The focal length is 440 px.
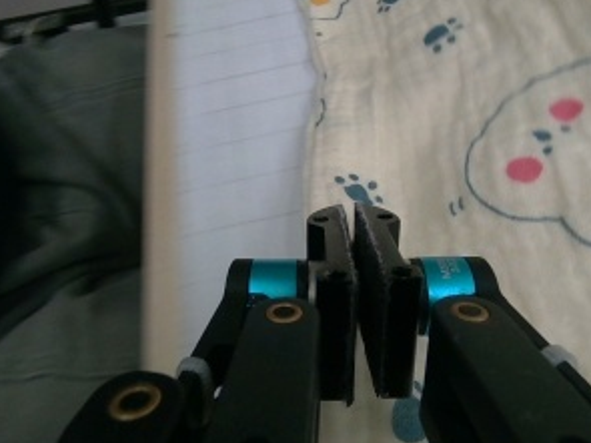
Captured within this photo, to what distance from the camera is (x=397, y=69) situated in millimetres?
181

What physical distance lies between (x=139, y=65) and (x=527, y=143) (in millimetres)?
267

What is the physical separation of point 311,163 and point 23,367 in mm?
169

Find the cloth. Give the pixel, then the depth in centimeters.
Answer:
(529,137), 15.3 centimeters

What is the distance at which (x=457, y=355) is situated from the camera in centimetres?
6.0

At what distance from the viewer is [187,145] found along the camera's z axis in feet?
0.588

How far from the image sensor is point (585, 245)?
134 millimetres

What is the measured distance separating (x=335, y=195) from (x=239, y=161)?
0.044 metres

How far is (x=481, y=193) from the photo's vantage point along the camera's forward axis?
14.6 centimetres

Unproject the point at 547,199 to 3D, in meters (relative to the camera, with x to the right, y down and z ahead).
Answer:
(0.084, -0.007, 0.142)

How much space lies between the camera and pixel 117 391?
2.11 inches

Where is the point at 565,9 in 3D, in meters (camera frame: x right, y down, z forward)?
(0.115, -0.090, 0.182)

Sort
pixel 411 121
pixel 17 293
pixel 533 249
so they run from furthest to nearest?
1. pixel 17 293
2. pixel 411 121
3. pixel 533 249

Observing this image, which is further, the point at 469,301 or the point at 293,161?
the point at 293,161

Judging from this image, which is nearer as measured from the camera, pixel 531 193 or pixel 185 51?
pixel 531 193

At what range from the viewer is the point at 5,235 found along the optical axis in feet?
0.806

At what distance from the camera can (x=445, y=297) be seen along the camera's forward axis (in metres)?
0.073

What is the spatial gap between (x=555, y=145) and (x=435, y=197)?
0.157 feet
